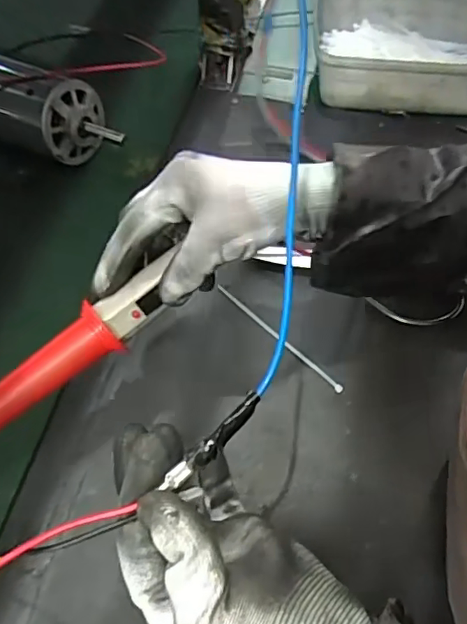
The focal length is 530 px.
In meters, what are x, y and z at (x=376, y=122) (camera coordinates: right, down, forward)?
(0.170, -0.220, 0.610)

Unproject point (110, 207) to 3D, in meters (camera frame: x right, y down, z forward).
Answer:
(-0.112, -0.098, 0.532)

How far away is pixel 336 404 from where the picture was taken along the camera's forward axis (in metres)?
0.425

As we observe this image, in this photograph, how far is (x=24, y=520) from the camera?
39.1 cm

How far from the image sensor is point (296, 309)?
469mm

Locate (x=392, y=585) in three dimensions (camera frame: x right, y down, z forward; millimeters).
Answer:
(112, 192, 349)

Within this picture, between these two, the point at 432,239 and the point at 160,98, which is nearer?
the point at 432,239

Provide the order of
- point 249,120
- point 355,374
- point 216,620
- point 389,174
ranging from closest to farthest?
point 216,620 → point 389,174 → point 355,374 → point 249,120

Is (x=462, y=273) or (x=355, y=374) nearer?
(x=462, y=273)

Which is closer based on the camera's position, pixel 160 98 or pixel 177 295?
pixel 177 295

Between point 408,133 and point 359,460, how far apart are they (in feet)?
1.294

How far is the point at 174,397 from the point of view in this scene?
45.4cm

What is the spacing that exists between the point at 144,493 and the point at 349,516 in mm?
192

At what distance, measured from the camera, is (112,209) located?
20.91 inches

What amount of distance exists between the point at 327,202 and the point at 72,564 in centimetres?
29.7

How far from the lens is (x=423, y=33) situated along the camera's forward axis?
657 millimetres

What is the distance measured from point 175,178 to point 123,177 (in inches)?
10.15

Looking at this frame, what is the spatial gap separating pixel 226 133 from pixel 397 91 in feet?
0.646

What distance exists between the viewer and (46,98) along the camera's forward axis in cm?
54.3

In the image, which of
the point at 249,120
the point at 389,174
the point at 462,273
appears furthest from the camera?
the point at 249,120

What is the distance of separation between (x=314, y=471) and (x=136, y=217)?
0.224 m

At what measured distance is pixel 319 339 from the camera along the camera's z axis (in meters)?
0.454

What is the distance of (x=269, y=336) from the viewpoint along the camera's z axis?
474 millimetres
